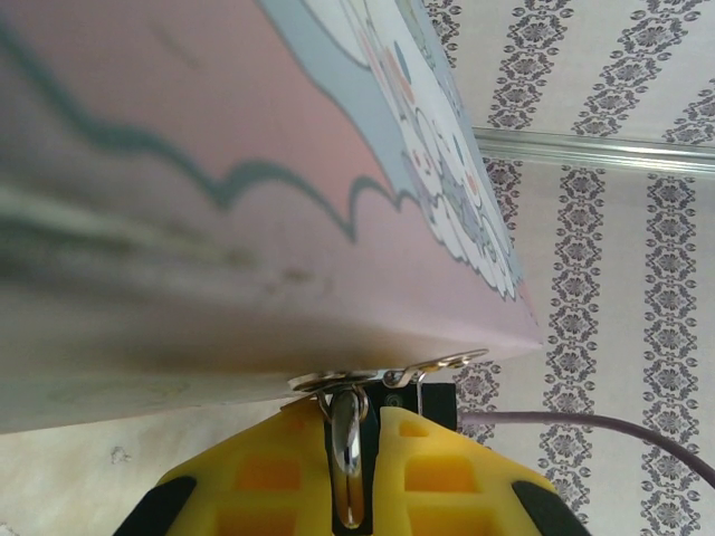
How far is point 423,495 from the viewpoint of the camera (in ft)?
0.209

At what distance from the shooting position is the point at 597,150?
0.731 m

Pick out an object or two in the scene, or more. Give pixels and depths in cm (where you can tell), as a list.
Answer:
- tin (225,201)
- key (348,452): 6.9 cm

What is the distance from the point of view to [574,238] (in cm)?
71.3

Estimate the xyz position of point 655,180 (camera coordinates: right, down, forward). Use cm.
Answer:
(50.6, -15.2, 72.0)

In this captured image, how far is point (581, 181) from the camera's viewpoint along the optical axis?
73.9 cm

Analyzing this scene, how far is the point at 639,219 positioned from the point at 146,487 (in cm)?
77.5

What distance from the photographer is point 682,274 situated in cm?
67.0

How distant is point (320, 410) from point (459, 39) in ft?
2.085

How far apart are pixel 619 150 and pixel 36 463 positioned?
840 millimetres

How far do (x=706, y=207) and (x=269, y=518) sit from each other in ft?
2.860

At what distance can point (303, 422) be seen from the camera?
8.3 cm

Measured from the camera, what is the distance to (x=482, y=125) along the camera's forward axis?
0.760 metres

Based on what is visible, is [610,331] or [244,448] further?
[610,331]

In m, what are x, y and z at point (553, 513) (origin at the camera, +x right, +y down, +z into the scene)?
(0.026, 0.031, 0.056)

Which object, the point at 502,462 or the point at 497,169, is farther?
the point at 497,169

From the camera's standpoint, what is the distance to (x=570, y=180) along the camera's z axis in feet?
2.436
